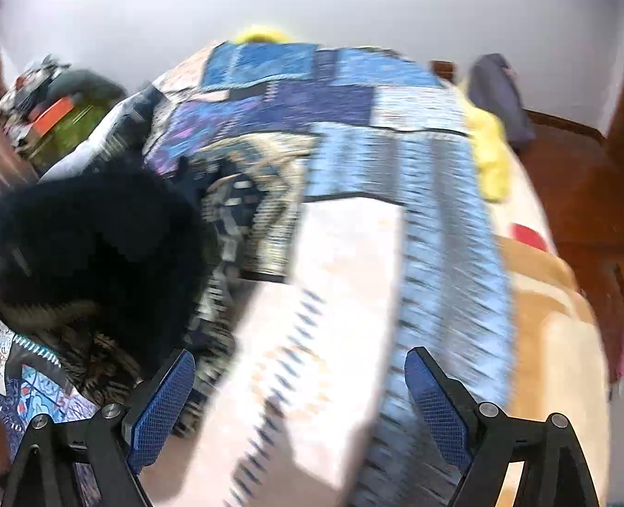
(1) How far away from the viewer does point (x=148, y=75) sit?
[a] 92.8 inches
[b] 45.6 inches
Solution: b
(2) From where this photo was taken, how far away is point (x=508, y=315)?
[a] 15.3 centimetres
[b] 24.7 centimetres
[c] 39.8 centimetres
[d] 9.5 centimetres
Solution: a
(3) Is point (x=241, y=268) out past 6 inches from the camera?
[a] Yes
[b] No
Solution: a
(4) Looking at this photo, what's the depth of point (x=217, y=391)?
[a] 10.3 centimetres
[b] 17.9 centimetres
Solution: b
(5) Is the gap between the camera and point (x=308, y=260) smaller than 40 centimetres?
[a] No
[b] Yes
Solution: b
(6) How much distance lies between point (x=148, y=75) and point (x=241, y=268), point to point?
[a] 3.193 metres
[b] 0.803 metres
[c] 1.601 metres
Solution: c
